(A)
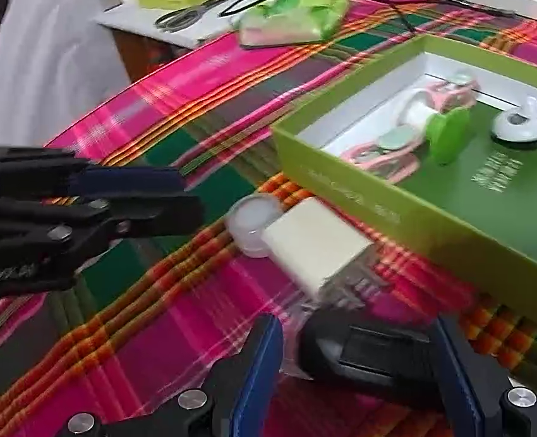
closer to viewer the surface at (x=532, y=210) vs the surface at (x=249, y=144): the surface at (x=532, y=210)
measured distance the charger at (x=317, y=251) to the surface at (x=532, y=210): 4 in
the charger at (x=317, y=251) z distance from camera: 6 in
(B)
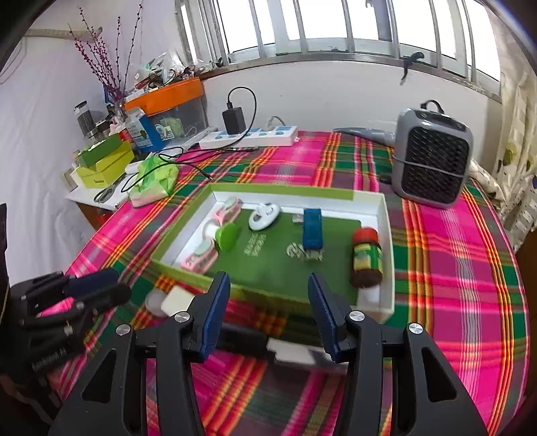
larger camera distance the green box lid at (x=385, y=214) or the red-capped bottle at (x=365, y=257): the green box lid
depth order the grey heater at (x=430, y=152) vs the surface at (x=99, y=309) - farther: the grey heater at (x=430, y=152)
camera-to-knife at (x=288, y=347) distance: 6 in
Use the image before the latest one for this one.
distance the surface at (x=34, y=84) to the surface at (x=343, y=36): 37 in
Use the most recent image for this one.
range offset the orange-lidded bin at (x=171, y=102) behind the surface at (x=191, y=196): 7 in
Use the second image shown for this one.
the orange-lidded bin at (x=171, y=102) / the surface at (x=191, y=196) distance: 16 in
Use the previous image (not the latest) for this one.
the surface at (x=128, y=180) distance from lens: 7 in
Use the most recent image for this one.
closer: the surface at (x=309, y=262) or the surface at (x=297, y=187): the surface at (x=309, y=262)
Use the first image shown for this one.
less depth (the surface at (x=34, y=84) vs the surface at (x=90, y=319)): the surface at (x=90, y=319)
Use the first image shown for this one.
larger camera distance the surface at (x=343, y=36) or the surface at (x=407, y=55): the surface at (x=343, y=36)
